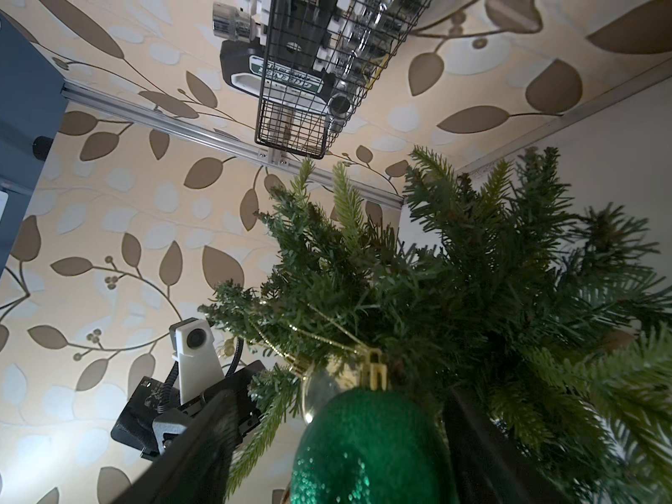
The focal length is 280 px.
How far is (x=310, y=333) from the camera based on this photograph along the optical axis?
0.498 feet

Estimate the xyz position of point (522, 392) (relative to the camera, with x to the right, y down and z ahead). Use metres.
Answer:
(0.124, 0.087, 0.189)

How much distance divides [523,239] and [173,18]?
568 millimetres

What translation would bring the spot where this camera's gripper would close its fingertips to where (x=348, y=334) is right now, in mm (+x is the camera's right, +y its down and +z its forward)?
(6, -11, 45)

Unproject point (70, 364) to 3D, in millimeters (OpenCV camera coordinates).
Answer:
(-658, 260, 697)

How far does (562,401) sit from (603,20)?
0.369m

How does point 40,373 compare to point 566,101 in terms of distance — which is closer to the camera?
point 566,101

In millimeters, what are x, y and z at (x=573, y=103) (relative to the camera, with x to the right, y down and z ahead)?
(338, -197, 401)

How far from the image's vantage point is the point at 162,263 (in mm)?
761

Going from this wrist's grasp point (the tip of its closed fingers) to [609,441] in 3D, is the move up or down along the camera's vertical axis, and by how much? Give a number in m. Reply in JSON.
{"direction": "down", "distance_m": 0.045}

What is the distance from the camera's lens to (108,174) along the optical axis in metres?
0.736

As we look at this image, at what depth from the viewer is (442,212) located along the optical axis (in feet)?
0.581

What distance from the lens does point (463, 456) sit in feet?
0.243

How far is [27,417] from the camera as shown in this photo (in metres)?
0.669

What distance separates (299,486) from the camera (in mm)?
82

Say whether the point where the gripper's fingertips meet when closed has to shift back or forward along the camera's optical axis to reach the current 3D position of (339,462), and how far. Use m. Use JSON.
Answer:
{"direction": "back", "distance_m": 0.019}

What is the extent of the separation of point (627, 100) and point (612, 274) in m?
0.334

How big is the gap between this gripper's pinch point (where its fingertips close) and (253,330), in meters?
0.092

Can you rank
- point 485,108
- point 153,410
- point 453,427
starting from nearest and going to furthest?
point 453,427
point 153,410
point 485,108

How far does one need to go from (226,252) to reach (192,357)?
0.491m

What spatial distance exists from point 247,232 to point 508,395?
2.459 feet

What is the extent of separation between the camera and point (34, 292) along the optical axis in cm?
68.3

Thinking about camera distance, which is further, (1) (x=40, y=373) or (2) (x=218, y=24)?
(1) (x=40, y=373)

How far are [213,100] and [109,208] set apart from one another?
0.395 meters

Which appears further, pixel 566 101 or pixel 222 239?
pixel 222 239

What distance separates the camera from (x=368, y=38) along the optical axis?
203 millimetres

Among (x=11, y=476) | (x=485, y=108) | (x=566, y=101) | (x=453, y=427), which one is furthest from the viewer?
(x=11, y=476)
